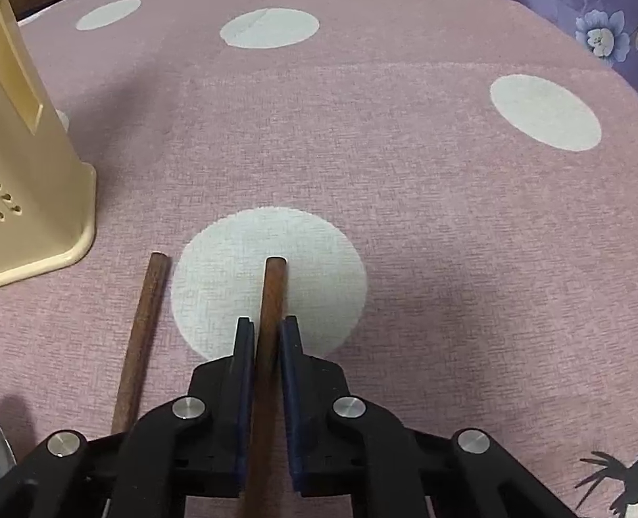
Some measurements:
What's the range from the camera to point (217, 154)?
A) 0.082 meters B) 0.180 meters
B) 0.180 meters
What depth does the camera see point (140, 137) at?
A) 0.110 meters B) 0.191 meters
B) 0.191 meters
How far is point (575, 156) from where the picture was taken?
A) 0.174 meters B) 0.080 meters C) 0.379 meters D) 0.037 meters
A) 0.174 meters
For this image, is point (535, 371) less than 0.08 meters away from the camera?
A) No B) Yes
A) No
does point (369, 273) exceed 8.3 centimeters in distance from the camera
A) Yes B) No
A) Yes
